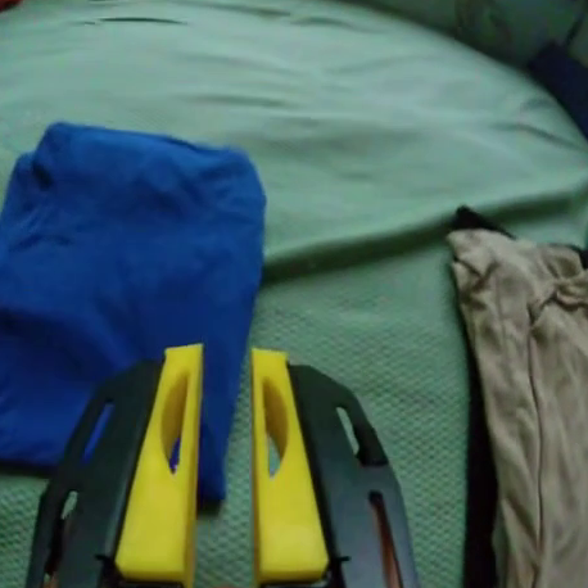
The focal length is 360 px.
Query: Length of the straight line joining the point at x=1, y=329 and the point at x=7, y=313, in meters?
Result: 0.014 meters
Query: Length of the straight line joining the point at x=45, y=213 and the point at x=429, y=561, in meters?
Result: 0.463 meters
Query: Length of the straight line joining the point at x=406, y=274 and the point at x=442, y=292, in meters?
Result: 0.044 meters
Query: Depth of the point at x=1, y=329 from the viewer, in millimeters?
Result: 229 millimeters
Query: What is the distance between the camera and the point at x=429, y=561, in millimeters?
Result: 234 millimeters
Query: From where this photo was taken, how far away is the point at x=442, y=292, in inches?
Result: 14.8 inches
